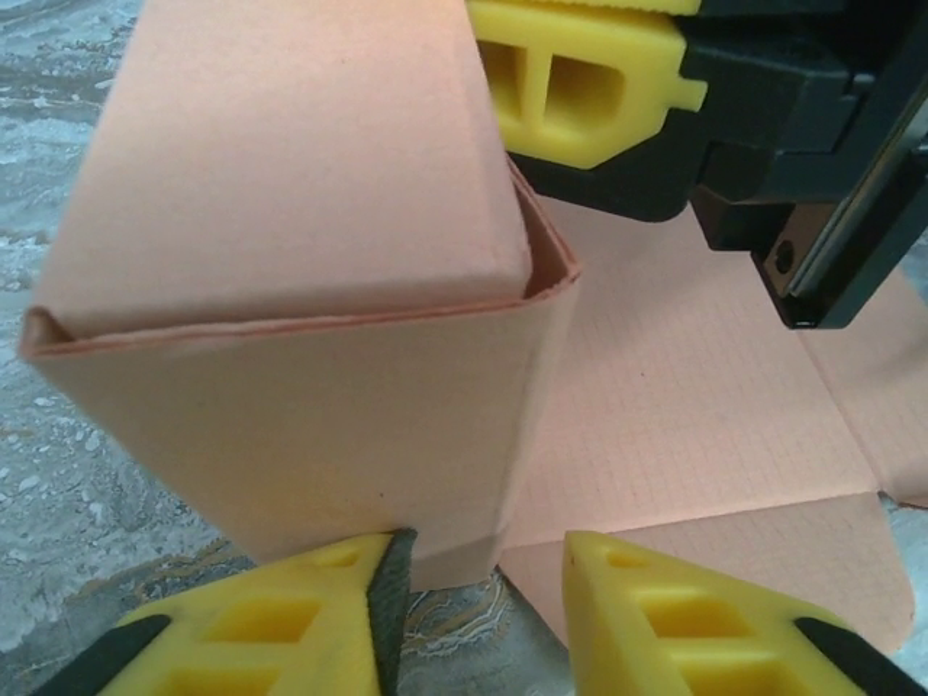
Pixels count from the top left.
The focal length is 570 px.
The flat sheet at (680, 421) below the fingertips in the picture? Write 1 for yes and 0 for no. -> 0
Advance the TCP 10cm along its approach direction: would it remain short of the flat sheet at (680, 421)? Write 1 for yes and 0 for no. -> 0
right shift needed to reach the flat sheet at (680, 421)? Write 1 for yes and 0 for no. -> 1
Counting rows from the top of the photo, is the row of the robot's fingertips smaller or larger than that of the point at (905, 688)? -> smaller
